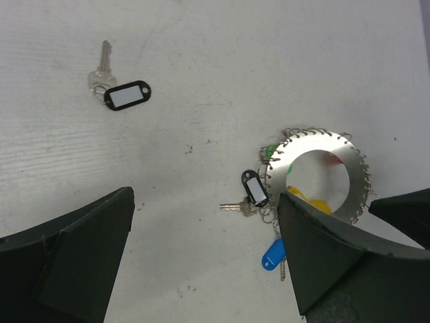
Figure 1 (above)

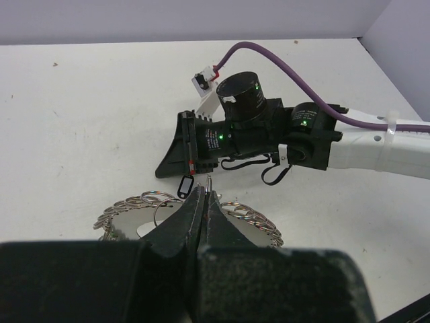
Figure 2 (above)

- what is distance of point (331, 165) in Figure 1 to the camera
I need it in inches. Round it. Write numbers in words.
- sixteen inches
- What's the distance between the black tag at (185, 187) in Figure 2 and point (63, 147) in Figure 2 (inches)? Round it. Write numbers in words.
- nine inches
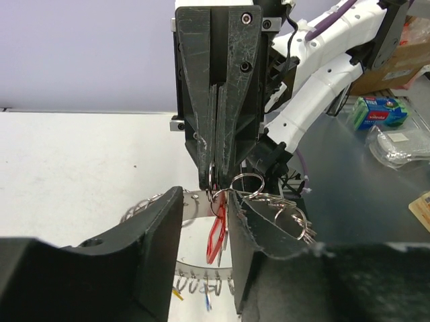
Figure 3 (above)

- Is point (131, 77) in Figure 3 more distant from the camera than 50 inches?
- no
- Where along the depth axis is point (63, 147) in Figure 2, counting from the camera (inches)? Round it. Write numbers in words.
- eighteen inches
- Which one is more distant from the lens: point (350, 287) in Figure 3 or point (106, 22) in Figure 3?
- point (106, 22) in Figure 3
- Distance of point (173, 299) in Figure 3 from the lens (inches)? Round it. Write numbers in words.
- eighteen inches
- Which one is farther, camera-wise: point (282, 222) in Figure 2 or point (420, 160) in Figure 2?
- point (282, 222) in Figure 2
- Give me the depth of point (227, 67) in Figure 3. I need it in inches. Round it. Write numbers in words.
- seven inches
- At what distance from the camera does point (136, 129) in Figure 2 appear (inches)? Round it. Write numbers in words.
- twenty inches
